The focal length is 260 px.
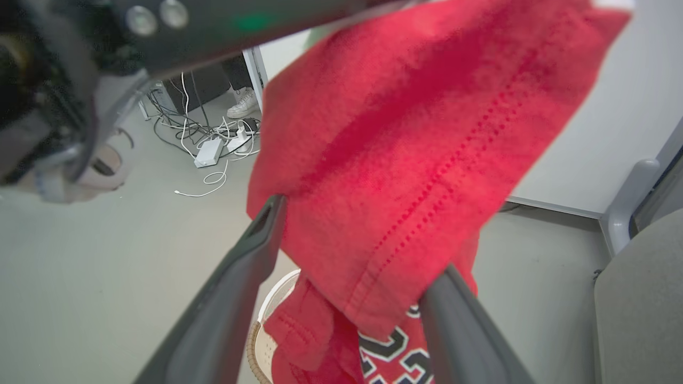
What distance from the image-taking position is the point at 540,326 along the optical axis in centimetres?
50.9

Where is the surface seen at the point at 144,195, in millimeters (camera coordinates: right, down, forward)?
(-801, 20, 1056)

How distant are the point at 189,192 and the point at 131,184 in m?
0.341

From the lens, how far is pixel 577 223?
68.5 cm

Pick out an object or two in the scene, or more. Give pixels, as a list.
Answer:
- basket [251, 341]

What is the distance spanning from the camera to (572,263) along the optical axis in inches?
23.72

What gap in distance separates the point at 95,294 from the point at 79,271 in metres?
0.152

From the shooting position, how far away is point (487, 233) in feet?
2.304

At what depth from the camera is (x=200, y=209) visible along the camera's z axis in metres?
0.936

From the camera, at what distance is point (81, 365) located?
556 millimetres

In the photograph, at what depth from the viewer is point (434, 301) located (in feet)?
0.210

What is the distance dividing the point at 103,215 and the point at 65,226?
0.149 m

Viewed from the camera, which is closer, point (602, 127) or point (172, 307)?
point (602, 127)

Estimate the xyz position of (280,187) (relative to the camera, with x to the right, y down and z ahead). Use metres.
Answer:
(-0.023, -0.001, 0.104)

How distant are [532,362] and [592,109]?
50.4 cm

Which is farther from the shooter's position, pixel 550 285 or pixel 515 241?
pixel 515 241

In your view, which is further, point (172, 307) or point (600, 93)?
point (172, 307)

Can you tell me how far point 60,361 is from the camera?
565 millimetres
